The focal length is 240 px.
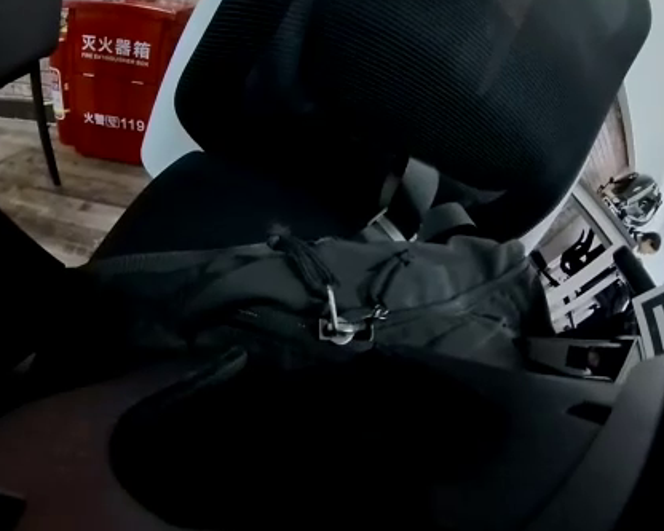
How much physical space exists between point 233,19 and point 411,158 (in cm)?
19.2

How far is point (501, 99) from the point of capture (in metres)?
0.176

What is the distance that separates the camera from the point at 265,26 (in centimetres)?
11.6

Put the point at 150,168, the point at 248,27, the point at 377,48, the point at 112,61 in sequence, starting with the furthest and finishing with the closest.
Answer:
the point at 112,61 → the point at 150,168 → the point at 377,48 → the point at 248,27

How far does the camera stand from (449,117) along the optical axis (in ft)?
0.611

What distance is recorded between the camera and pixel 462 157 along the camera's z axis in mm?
219

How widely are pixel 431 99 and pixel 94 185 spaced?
93.4 centimetres

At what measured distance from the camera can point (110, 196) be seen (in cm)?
55.0

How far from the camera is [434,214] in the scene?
28.7 cm

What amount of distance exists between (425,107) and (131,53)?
0.740 meters

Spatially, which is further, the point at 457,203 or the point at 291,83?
the point at 457,203

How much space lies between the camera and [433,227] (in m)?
0.284

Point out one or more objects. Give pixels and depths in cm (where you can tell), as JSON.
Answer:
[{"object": "chair", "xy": [433, 35], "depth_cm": 13.4}, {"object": "bag", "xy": [433, 291]}]

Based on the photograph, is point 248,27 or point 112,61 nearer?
point 248,27

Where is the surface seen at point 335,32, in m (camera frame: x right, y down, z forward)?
(0.007, -0.170, 0.129)

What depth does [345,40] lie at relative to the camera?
0.134 m

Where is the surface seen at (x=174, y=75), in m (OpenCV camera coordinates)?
(-0.170, -0.205, 0.180)

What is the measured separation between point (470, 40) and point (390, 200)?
0.532 feet
